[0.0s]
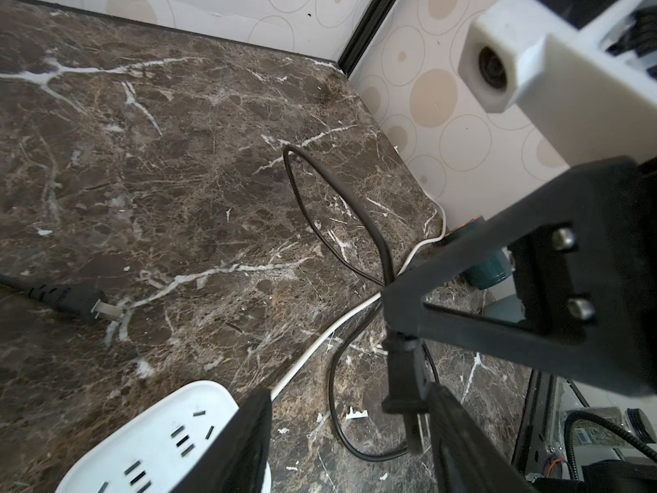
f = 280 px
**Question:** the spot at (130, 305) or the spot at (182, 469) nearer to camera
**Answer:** the spot at (182, 469)

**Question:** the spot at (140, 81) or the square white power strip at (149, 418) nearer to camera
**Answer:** the square white power strip at (149, 418)

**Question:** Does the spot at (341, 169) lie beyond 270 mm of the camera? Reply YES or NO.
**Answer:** YES

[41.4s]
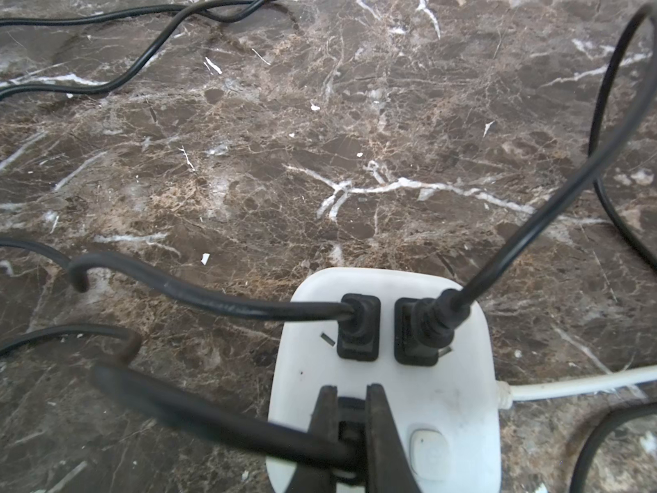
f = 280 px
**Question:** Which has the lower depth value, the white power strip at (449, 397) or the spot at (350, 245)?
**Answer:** the white power strip at (449, 397)

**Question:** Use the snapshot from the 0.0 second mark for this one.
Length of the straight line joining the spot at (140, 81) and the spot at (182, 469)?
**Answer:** roughly 357 mm

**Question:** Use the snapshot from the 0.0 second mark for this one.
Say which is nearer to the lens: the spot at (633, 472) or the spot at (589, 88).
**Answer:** the spot at (589, 88)

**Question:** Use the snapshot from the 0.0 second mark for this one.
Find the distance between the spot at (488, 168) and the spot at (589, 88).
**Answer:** roughly 508 mm

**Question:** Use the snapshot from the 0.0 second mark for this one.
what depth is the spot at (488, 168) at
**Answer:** roughly 532 mm

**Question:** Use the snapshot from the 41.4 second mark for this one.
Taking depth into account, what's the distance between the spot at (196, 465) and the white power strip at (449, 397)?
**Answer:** roughly 126 mm

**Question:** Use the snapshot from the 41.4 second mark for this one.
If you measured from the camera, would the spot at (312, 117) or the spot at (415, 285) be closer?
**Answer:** the spot at (415, 285)

